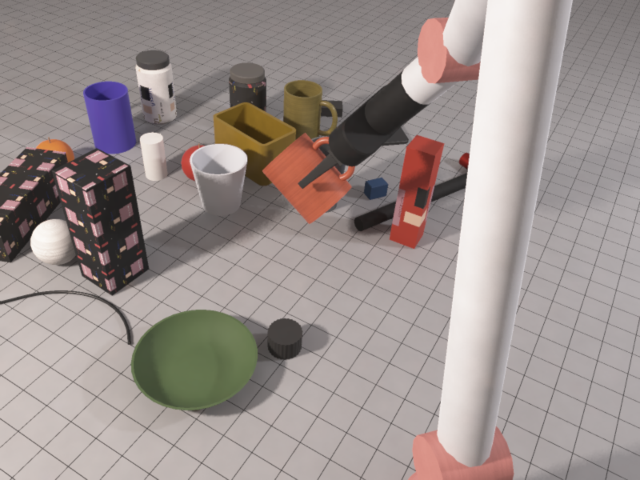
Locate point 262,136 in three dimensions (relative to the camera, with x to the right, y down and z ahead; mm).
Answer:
(-110, -197, 1111)

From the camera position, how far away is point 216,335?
0.77m

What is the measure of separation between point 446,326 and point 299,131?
0.49 metres

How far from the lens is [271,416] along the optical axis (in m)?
0.70

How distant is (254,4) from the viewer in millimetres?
1723

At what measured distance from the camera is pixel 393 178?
3.574 feet

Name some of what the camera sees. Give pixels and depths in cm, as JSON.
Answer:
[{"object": "box", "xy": [415, 190], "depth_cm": 87.6}, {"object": "jar", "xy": [248, 85], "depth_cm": 112.0}]

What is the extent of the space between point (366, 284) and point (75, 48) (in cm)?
101.2

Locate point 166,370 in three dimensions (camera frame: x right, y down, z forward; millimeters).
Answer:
(-192, 163, 734)

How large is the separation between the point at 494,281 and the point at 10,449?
1.830 feet

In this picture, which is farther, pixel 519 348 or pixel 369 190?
pixel 369 190

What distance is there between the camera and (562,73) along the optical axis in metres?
1.49

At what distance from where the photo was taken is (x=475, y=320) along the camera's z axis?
1.446ft

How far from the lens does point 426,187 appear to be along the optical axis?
2.835 ft

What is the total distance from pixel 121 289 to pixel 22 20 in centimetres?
106.8

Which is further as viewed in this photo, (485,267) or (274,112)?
(274,112)

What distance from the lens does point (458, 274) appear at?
17.43 inches

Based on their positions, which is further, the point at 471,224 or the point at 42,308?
the point at 42,308
